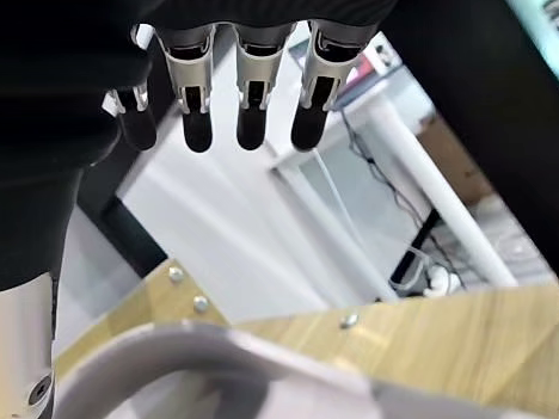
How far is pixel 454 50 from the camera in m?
0.10

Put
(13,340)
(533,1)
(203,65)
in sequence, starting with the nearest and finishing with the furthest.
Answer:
(13,340)
(533,1)
(203,65)

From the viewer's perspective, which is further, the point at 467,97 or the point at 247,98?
the point at 247,98

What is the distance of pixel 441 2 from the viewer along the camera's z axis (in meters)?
0.10

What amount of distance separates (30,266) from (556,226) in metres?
0.12

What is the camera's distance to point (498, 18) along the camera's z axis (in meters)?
0.10

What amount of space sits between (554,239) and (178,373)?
0.484 feet

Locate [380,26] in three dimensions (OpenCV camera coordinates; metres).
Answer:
(0.028, -0.052, 0.112)

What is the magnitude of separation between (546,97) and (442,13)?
3.2 cm

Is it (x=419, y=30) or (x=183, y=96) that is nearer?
(x=419, y=30)

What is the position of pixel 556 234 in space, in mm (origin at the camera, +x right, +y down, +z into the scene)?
(72, 7, 110)

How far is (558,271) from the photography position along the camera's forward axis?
11.4cm

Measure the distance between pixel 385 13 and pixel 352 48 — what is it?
0.086 ft

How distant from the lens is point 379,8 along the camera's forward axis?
0.282 feet

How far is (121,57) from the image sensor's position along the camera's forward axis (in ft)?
0.18

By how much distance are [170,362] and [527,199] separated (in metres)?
0.15

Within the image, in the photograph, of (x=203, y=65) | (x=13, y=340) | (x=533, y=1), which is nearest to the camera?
(x=13, y=340)

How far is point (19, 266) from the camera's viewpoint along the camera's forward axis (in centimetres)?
5.7

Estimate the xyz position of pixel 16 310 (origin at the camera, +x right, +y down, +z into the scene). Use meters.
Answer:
(-0.045, 0.018, 0.060)

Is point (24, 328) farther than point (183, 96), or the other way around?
point (183, 96)

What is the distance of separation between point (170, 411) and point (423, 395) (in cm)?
10.2

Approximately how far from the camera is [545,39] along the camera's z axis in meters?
0.09

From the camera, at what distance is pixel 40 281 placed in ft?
0.20
